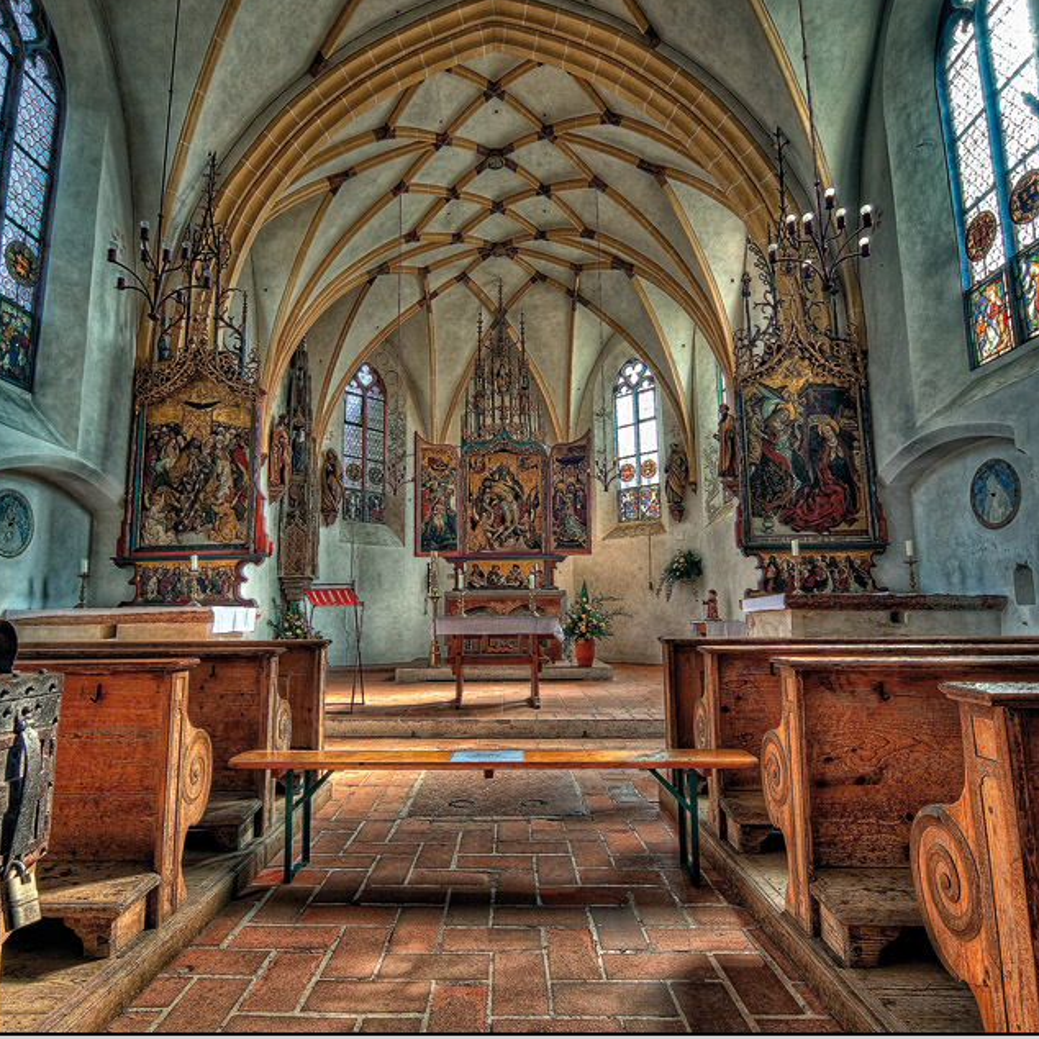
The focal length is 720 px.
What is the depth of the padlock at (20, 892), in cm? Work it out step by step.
Edge pixels: (17, 861), (25, 927)
Real size ≈ 13.1 cm
Apparent size = √((25 - 17)² + (927 - 861)²) = 66 px
Distance from the camera = focal length × real size / apparent size = 720 × 13.1 / 66 = 142.9 cm
